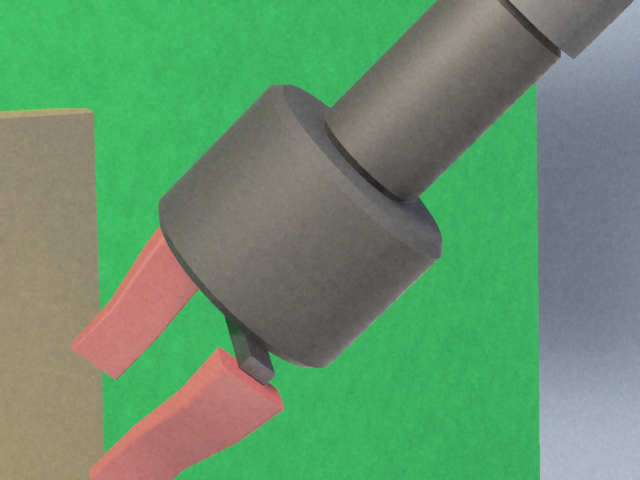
- The spot at pixel column 355, row 27 — depth? Roughly is fine. Answer in a sentence.
- The z-distance from the camera to the spot at pixel column 355, row 27 is 4404 mm.
- Determine whether the spot at pixel column 469, row 34 is positioned farther from the camera than the spot at pixel column 124, row 420.
- no
- Where along the depth axis is the spot at pixel column 211, row 362, counting from the camera? Roughly is fine. Answer in a sentence.
- From the lens, the spot at pixel column 211, row 362 is about 628 mm away.
- How far does the spot at pixel column 310, row 290 lie from the point of view of this shot? Roughly is fine. Answer in a sentence.
- Seen from the camera, the spot at pixel column 310, row 290 lies at a depth of 634 mm.
